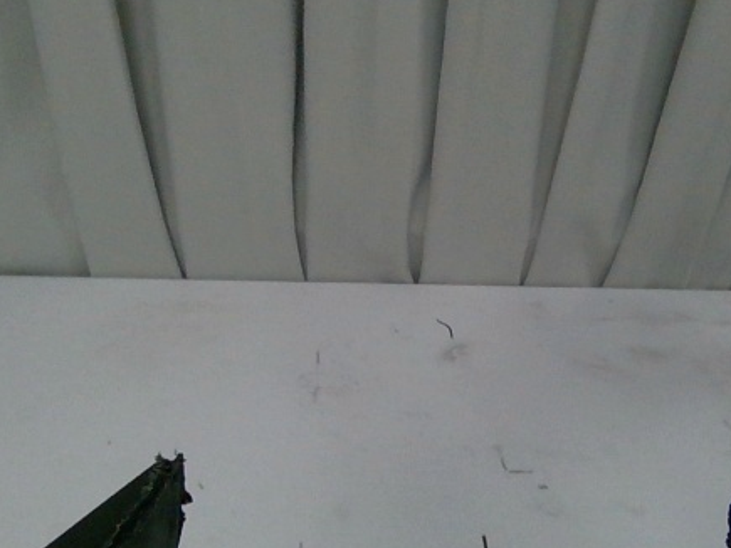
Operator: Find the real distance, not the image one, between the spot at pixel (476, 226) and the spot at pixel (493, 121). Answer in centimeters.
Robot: 10.7 centimetres
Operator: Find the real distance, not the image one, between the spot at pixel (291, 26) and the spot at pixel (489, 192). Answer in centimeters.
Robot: 22.7 centimetres
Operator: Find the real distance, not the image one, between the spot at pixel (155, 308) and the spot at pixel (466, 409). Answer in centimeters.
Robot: 31.7 centimetres
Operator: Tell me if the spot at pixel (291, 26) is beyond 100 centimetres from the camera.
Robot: Nope
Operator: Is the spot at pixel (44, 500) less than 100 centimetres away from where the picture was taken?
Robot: Yep
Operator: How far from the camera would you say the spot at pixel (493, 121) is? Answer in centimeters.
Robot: 58.9 centimetres
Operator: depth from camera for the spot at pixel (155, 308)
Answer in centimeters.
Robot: 64.9 centimetres
